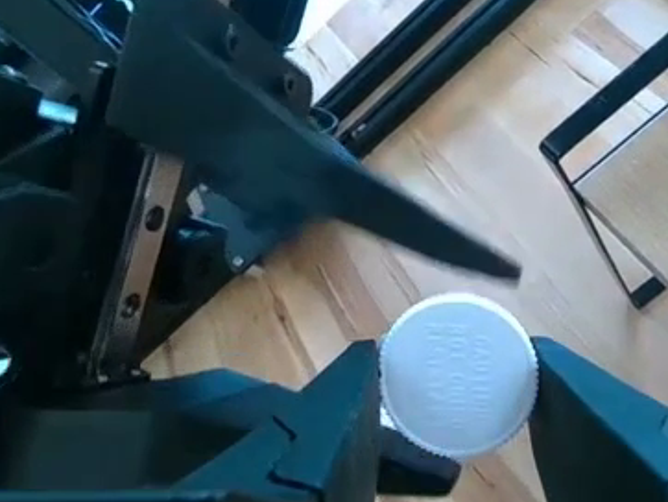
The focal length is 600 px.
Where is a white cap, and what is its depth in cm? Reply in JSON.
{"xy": [458, 364], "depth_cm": 10.0}
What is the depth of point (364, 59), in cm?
53.2
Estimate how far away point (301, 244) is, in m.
0.510
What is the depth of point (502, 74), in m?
0.474
